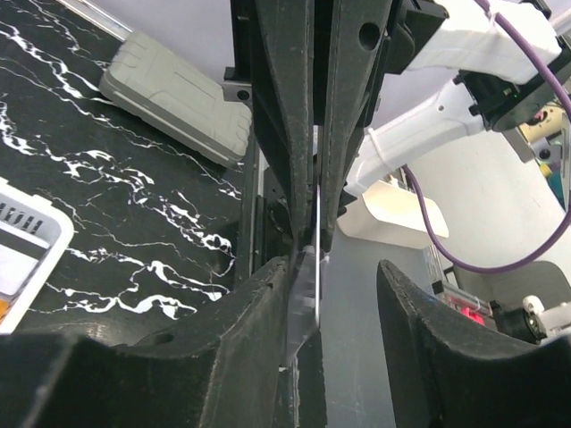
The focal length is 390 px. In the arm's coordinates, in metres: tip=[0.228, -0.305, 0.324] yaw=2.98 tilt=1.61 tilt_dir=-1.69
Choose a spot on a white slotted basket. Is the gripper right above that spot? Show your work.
White slotted basket: pixel (23, 211)
Spot straight below the gripper: (56, 423)
Offset right in the image ≈ -0.104 m
Offset up in the image ≈ 0.141 m
Image right, in the arm's axes = (cos(yaw), sin(yaw)) = (cos(2.98), sin(2.98)) = (-0.987, 0.161)
Image up, in the arm's axes = (-sin(yaw), cos(yaw)) = (-0.161, -0.987)
Move = offset right · image right + offset up · image up = -0.104 · (-0.987, 0.161) + 0.141 · (-0.161, -0.987) = (0.080, -0.156) m
Goal = tip + move = (0.228, -0.305) + (0.080, -0.156) = (0.308, -0.461) m
Distance to move = √(0.080² + (-0.156)²) = 0.175 m
Lined up (within 0.02 m)? 0.175 ≥ 0.02, so no
